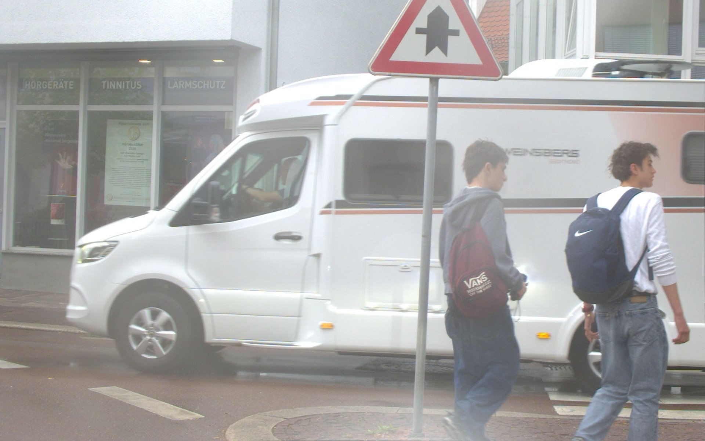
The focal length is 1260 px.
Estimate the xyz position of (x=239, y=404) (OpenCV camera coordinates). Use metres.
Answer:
(-0.92, 1.56, 10.52)

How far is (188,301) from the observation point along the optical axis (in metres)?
10.8

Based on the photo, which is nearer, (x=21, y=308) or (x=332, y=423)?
(x=332, y=423)

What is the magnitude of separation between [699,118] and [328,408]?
380 centimetres

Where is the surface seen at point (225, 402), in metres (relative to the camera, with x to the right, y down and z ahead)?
(-0.92, 1.38, 9.32)

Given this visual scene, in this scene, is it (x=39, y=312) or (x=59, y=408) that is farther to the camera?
(x=39, y=312)

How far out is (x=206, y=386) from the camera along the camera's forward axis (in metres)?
10.6

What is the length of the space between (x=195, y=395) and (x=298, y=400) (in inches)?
33.7

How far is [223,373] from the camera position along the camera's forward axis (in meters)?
10.8

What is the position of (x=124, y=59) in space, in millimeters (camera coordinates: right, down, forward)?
(-3019, -2079, 16828)

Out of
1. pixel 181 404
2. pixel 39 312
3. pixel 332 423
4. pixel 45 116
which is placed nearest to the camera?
pixel 332 423

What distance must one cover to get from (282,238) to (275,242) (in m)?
0.07

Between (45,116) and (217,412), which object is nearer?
(217,412)

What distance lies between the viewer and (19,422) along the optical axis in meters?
8.36

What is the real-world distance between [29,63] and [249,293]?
820cm

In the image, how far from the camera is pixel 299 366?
10.5 meters

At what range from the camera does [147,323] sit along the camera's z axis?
11.0 meters

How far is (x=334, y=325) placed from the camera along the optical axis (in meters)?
10.7

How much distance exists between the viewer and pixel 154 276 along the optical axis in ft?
35.6

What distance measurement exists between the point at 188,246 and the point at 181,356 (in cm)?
95

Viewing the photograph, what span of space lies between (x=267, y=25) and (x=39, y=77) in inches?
177

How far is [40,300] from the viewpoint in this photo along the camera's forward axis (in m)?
16.8

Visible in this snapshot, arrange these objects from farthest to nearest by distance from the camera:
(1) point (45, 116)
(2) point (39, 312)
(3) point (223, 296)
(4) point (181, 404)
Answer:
(1) point (45, 116) → (2) point (39, 312) → (3) point (223, 296) → (4) point (181, 404)
